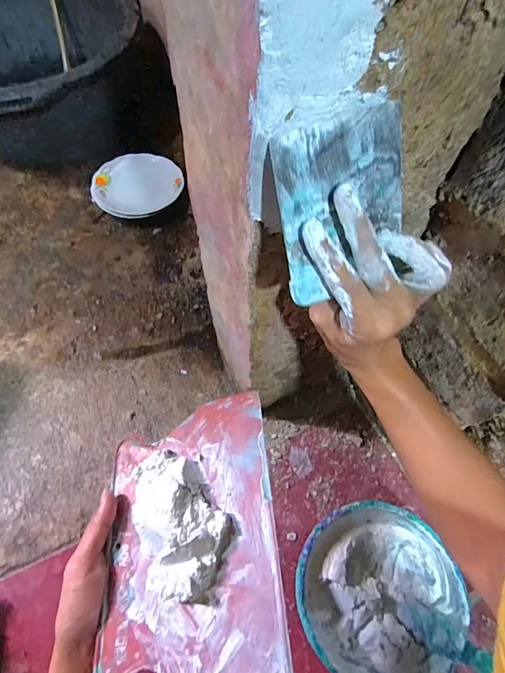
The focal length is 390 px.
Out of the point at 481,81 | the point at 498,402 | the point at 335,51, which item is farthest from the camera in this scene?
the point at 498,402

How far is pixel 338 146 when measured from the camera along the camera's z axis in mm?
218

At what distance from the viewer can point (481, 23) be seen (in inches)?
8.07

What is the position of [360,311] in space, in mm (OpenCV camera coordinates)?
(69, -16, 252)

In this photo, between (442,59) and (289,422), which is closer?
(442,59)

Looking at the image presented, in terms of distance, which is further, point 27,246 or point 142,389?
point 27,246

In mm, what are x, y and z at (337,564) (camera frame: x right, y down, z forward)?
(110, 297, 510)

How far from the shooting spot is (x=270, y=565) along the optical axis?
0.920 feet

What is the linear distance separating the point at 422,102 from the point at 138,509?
1.116ft

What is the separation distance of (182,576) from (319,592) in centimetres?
30.2

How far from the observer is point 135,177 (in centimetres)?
97.9

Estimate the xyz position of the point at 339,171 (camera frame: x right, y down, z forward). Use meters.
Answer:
(0.050, -0.095, 0.225)

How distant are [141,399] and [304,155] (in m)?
0.543

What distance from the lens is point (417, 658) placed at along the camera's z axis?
1.553ft

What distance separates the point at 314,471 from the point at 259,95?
0.544 meters

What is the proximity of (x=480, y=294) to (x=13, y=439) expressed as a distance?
68.6 cm

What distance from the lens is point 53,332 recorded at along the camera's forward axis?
761 millimetres

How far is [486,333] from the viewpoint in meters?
0.366

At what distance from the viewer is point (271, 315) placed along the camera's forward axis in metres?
0.393

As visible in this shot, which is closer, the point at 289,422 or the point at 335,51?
the point at 335,51

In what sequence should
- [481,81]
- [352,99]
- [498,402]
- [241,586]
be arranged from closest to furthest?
[352,99]
[481,81]
[241,586]
[498,402]

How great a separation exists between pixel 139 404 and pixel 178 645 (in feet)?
1.405

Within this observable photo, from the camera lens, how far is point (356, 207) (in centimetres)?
22.1
